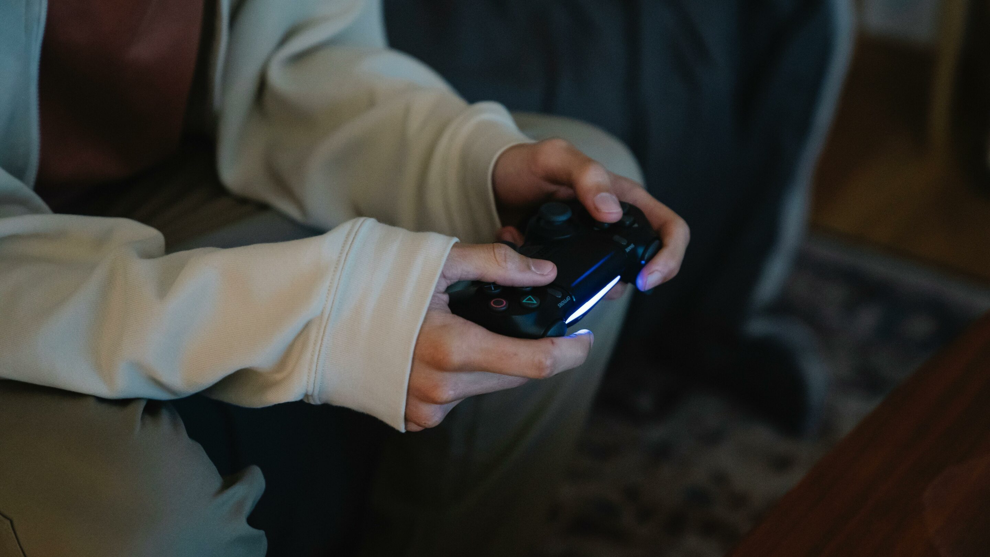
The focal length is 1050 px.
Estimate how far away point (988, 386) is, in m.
0.714
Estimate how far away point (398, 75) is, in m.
0.831
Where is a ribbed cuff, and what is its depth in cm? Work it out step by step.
Position in the image: (376, 320)
Endpoints: (352, 407), (402, 229)
Size in the image = √((402 - 352)² + (407 - 229)²) = 185 px
True size ≈ 10.7 cm
Depth = focal length · true size / size in the image = 1050 · 10.7 / 185 = 60.7 cm
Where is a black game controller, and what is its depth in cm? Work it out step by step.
Position in the image: (575, 271)
Endpoints: (476, 322), (648, 221)
Size in the image = √((648 - 476)² + (322 - 221)²) = 199 px
True size ≈ 12.6 cm
Depth = focal length · true size / size in the image = 1050 · 12.6 / 199 = 66.5 cm
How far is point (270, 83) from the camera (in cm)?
82.4
